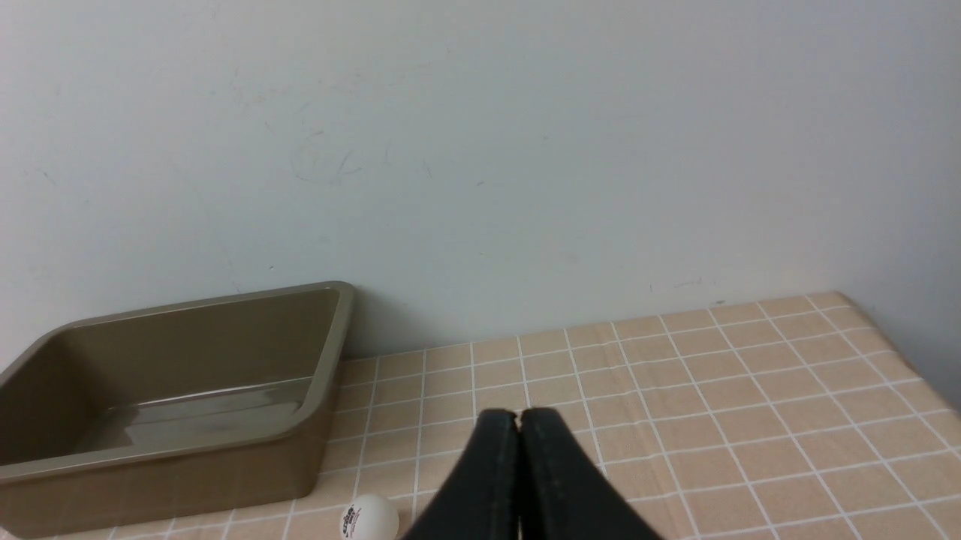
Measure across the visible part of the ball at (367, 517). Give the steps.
True size: about 3.8 cm
Edge pixels: (341, 517), (398, 517)
Apparent size = 398 - 341 = 57 px
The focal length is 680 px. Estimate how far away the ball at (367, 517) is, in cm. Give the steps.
Depth = focal length * true size / apparent size = 680 * 3.8 / 57 = 45.3 cm
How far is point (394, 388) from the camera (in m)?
0.648
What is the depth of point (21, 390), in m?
0.603
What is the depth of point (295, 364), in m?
0.687
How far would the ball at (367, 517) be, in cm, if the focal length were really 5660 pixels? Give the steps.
Depth = focal length * true size / apparent size = 5660 * 3.8 / 57 = 377.3 cm
